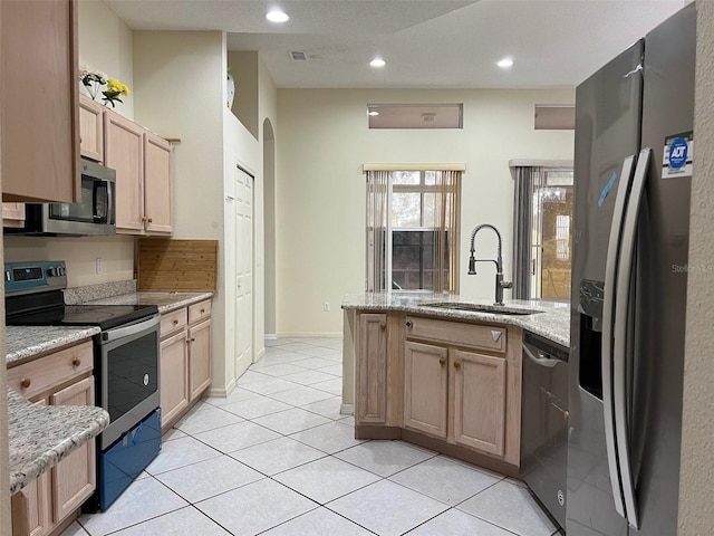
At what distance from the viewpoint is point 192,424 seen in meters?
3.45

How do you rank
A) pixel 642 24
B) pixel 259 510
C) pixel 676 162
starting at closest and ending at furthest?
pixel 676 162
pixel 259 510
pixel 642 24

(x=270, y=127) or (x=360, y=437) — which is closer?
(x=360, y=437)

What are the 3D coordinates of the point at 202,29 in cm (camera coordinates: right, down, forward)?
(-123, -189, 390)

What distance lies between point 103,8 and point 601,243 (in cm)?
368

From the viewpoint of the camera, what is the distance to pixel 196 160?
398cm

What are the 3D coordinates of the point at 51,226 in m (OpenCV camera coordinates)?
(-1.50, -0.21, 2.41)

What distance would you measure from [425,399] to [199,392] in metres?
1.79

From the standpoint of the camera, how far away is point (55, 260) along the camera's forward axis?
2943 millimetres

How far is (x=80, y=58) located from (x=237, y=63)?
6.77 feet

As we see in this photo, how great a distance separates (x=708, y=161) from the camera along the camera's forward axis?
0.58m

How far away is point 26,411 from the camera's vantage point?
1.03 m

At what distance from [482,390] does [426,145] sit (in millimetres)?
4454

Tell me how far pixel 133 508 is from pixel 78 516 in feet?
0.76

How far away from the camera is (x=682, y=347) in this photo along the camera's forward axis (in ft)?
3.50

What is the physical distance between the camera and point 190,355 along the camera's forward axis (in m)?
3.51

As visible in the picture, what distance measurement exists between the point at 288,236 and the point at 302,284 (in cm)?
67

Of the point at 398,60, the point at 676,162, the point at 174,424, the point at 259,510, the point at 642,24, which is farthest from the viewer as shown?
the point at 398,60

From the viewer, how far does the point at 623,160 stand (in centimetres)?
131

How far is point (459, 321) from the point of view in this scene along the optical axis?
274 cm

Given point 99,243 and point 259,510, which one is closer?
point 259,510

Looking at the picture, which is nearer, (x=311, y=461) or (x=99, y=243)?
(x=311, y=461)

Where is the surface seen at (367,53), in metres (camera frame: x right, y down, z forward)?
(0.11, -2.28, 5.21)
